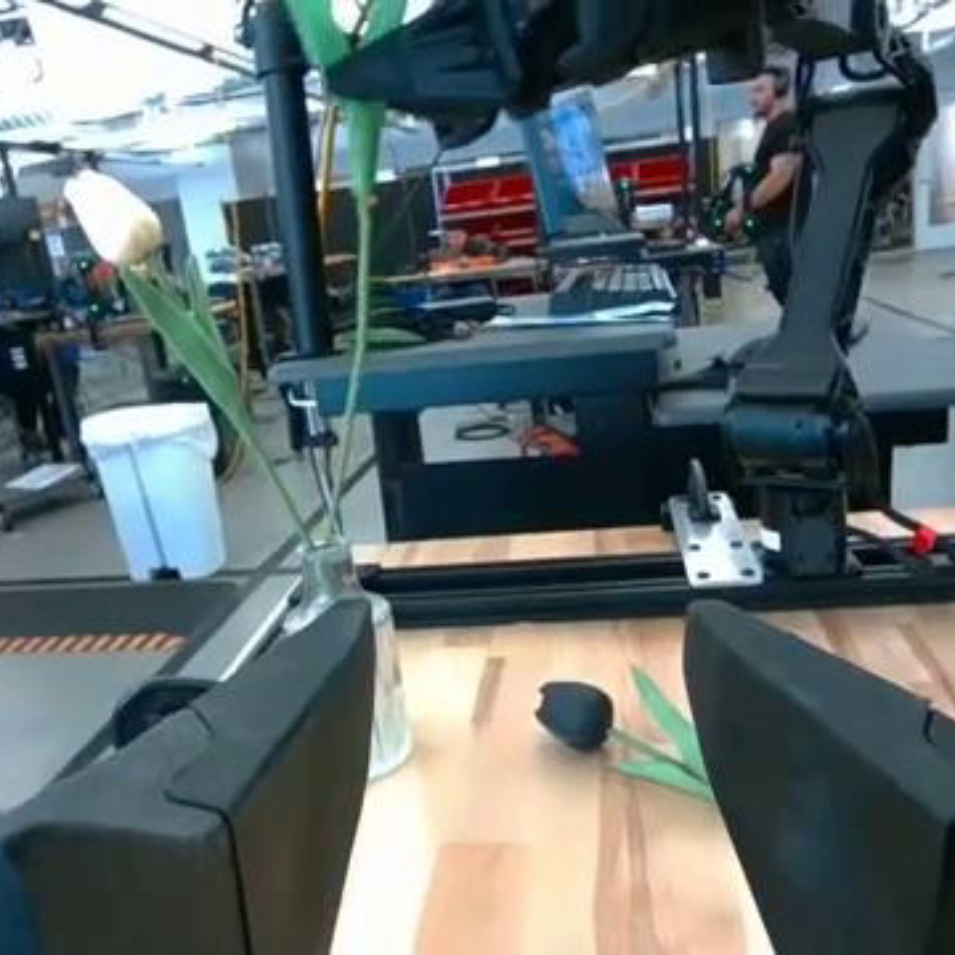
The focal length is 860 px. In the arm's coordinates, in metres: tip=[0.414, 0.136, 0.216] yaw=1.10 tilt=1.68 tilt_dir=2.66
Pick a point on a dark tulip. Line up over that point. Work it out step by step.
Dark tulip: pixel (574, 712)
Spot straight below the gripper: below the image
Error right in the image ≈ 0.025 m
Error up in the image ≈ 0.309 m
Image right, in the arm's axes = (cos(yaw), sin(yaw)) = (cos(1.10), sin(1.10)) = (0.454, 0.891)
Image up, in the arm's axes = (-sin(yaw), cos(yaw)) = (-0.891, 0.454)
Move = error right * image right + error up * image up = 0.025 * (0.454, 0.891) + 0.309 * (-0.891, 0.454) = (-0.264, 0.163) m
Goal = tip + move = (0.414, 0.136) + (-0.264, 0.163) = (0.150, 0.299) m
Distance to move = sqrt((-0.264)^2 + 0.163^2) = 0.310 m
Lined up before the move (within 0.02 m)? 0.310 >= 0.02, so no
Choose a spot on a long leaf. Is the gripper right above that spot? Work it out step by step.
Long leaf: pixel (669, 725)
Spot straight below the gripper: below the image
Error right in the image ≈ 0.069 m
Error up in the image ≈ 0.284 m
Image right, in the arm's axes = (cos(yaw), sin(yaw)) = (cos(1.10), sin(1.10)) = (0.454, 0.891)
Image up, in the arm's axes = (-sin(yaw), cos(yaw)) = (-0.891, 0.454)
Move = error right * image right + error up * image up = 0.069 * (0.454, 0.891) + 0.284 * (-0.891, 0.454) = (-0.222, 0.190) m
Goal = tip + move = (0.414, 0.136) + (-0.222, 0.190) = (0.192, 0.326) m
Distance to move = sqrt((-0.222)^2 + 0.190^2) = 0.292 m
Lined up (within 0.02 m)? 0.292 >= 0.02, so no
